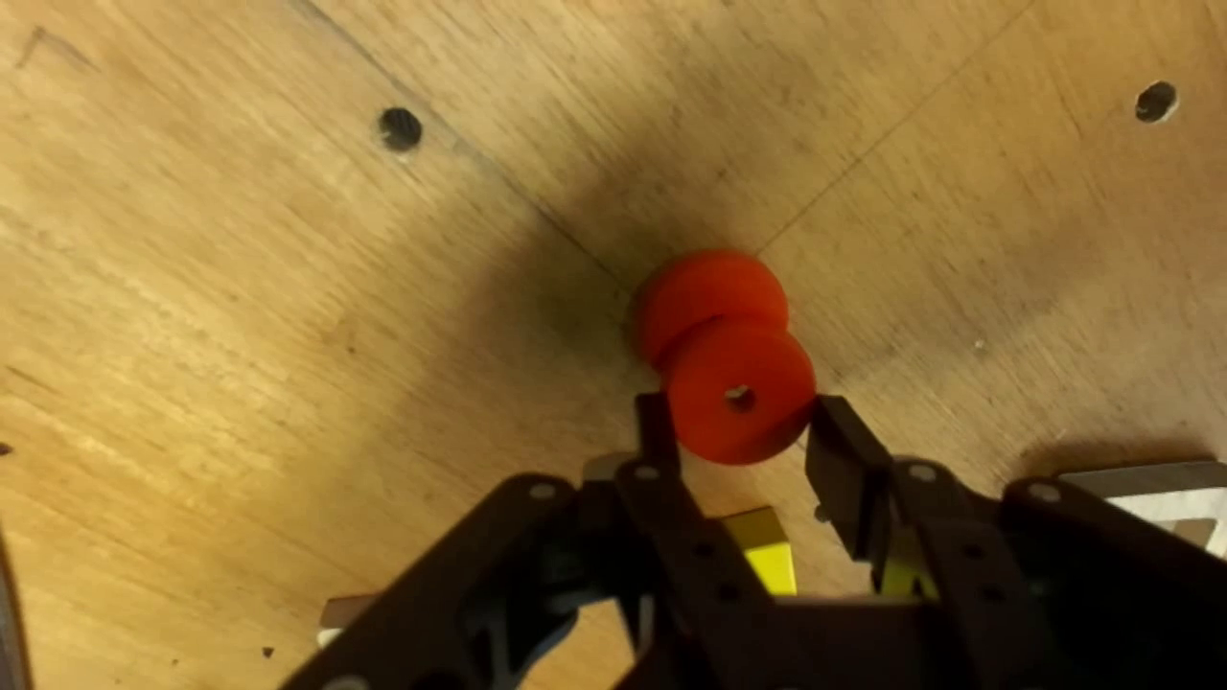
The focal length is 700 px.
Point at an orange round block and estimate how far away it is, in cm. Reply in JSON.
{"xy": [739, 370], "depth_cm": 15.7}
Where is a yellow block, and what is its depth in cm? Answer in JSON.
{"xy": [755, 528], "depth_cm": 20.3}
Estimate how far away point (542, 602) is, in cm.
11.8
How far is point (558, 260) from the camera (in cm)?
17.0
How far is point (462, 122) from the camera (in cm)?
15.3
